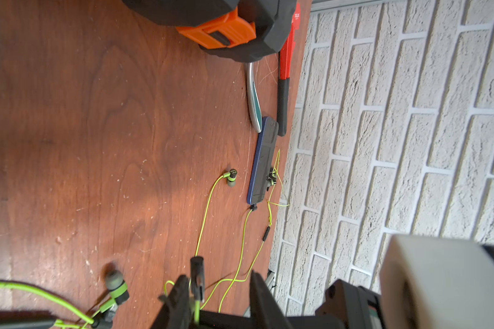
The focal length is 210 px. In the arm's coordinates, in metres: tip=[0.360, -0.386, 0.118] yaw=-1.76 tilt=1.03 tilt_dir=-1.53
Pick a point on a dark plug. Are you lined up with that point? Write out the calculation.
Dark plug: pixel (197, 271)
Going straight down, the gripper lands at: (101, 218)
Offset right in the picture ≈ 0.004 m
Offset up in the picture ≈ -0.006 m
Picture right, in the arm's axes = (cos(yaw), sin(yaw)) = (cos(-1.76), sin(-1.76)) = (-0.188, -0.982)
Picture up, in the arm's axes = (-sin(yaw), cos(yaw)) = (0.982, -0.188)
Move = offset right · picture right + offset up · picture up = 0.004 · (-0.188, -0.982) + (-0.006) · (0.982, -0.188) = (-0.007, -0.003) m
Target = tip + move = (0.360, -0.386) + (-0.007, -0.003) = (0.353, -0.389) m
Length of the move = √((-0.007)² + (-0.003)²) = 0.008 m
Lined up (within 0.02 m)? 0.008 < 0.02, so yes
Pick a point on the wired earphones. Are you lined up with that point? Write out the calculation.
Wired earphones: pixel (116, 287)
Going straight down, the gripper lands at: (101, 218)
Offset right in the picture ≈ 0.001 m
Offset up in the picture ≈ -0.053 m
Picture right, in the arm's axes = (cos(yaw), sin(yaw)) = (cos(-1.76), sin(-1.76)) = (-0.188, -0.982)
Picture up, in the arm's axes = (-sin(yaw), cos(yaw)) = (0.982, -0.188)
Move = offset right · picture right + offset up · picture up = 0.001 · (-0.188, -0.982) + (-0.053) · (0.982, -0.188) = (-0.052, 0.009) m
Target = tip + move = (0.360, -0.386) + (-0.052, 0.009) = (0.308, -0.377) m
Length of the move = √((-0.052)² + 0.009²) = 0.053 m
Lined up (within 0.02 m)? 0.053 ≥ 0.02, so no
